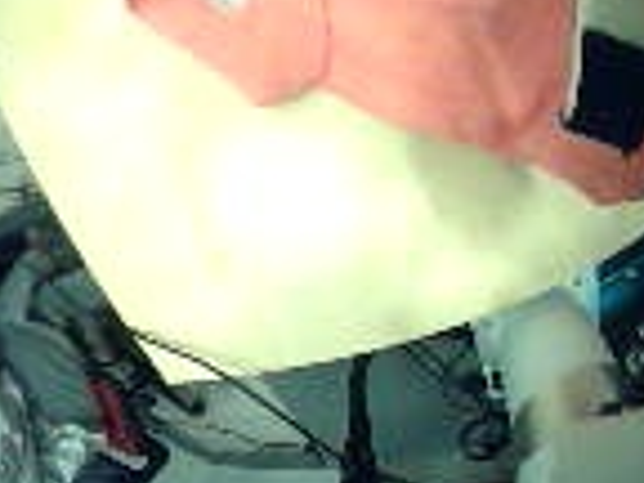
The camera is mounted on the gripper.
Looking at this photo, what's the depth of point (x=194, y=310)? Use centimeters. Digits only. 34.2
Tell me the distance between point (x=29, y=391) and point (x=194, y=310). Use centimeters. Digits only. 89.4
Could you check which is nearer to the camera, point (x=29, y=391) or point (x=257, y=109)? point (x=257, y=109)
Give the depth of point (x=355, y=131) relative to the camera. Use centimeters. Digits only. 24.0
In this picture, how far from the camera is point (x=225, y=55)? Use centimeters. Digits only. 20.9
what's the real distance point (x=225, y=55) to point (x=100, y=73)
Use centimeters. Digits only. 14.2
